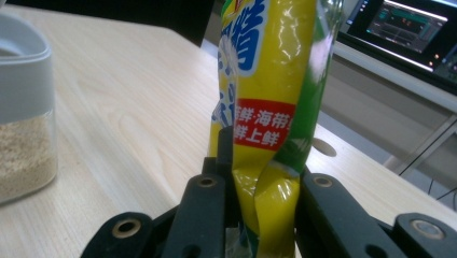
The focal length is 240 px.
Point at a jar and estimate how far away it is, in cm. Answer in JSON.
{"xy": [27, 122], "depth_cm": 13.6}
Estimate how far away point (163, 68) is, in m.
0.439
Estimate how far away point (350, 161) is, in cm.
39.9
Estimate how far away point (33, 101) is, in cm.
13.2
